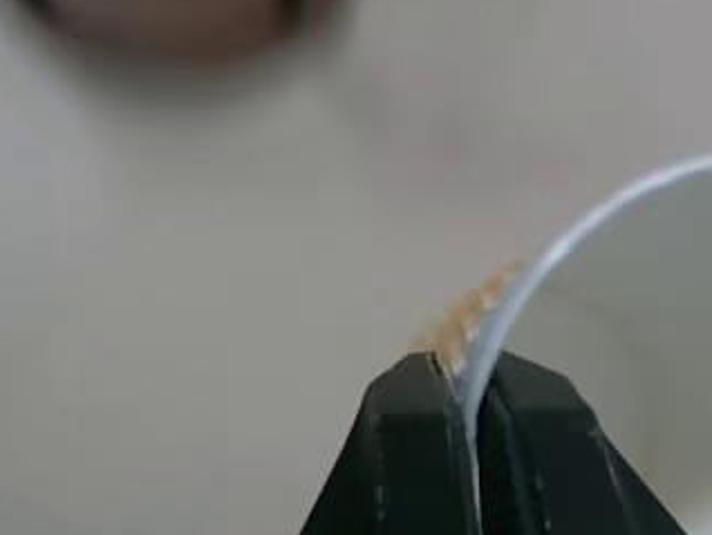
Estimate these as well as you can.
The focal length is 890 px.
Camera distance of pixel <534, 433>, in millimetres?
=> 72 mm.
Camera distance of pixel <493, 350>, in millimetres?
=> 80 mm.
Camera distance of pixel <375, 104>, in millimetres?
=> 242 mm.
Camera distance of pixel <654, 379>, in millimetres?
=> 148 mm.
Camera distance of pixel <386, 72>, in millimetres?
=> 245 mm.
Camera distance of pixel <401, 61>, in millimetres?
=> 247 mm.
